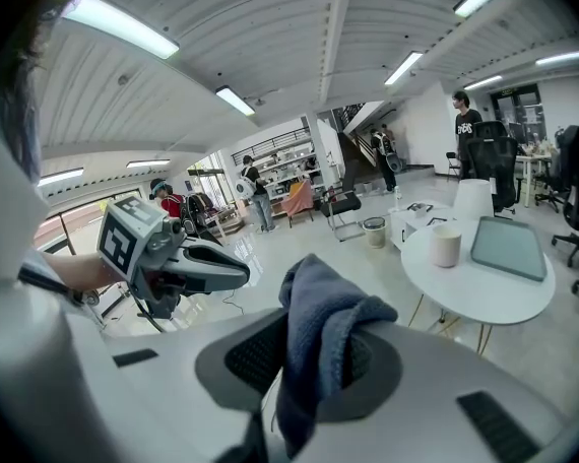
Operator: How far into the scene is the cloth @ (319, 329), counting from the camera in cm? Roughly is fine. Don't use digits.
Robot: Seven centimetres.
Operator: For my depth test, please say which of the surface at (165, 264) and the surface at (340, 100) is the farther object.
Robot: The surface at (340, 100).
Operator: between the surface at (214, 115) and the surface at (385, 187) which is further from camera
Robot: The surface at (385, 187).
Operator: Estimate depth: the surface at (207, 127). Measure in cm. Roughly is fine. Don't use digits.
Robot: Two hundred ninety-eight centimetres.
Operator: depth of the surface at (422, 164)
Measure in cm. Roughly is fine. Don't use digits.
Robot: Three hundred eighty-eight centimetres.
